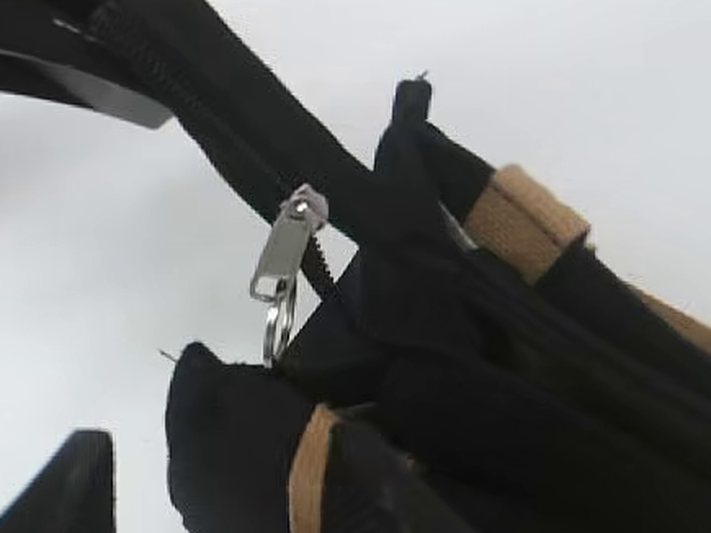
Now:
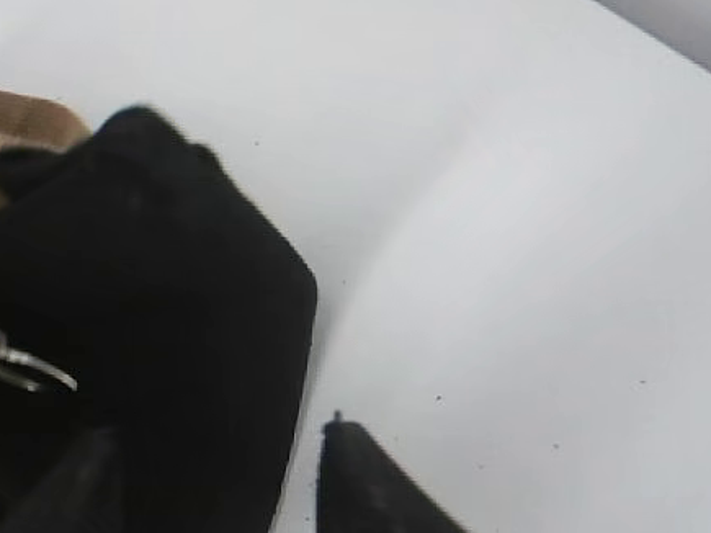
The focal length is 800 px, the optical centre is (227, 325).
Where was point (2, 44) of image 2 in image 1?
[589, 185]
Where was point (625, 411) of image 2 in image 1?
out of view
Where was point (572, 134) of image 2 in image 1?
out of view
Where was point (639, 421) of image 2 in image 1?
out of view
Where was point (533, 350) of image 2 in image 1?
out of view
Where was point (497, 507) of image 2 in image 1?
out of view
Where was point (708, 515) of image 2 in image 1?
out of view
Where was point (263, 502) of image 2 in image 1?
out of view
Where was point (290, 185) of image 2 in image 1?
out of view
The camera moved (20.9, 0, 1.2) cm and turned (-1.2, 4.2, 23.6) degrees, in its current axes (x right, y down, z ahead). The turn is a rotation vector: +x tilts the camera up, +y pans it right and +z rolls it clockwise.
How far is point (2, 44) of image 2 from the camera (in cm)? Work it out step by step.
In image 1: (589, 185)
Lens distortion: small
Corrected for the turn = (589, 185) rotated by (1.2, -4.2, -23.6) degrees = (437, 53)
Disparity in x = 437 - 2 = 435 px
Pixels from centre = 437 - 227 = 210 px
Depth = (focal length * move right - pixels from centre * move ahead) / disparity = (800 * 20.9 - 210 * 1.2) / 435 = (16720 - 252) / 435 = 16468 / 435 = 37.9 cm
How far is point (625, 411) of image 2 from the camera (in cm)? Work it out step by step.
In image 1: out of view, so can't triangulate
Depth: about 29.2 cm
